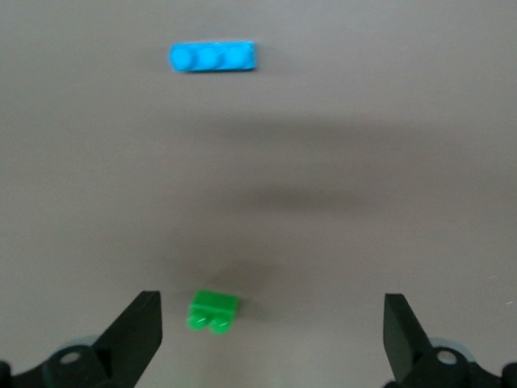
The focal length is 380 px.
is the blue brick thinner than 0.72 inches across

No

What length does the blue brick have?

Approximately 3.8 inches.

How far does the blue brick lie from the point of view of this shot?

Around 17.0 inches.

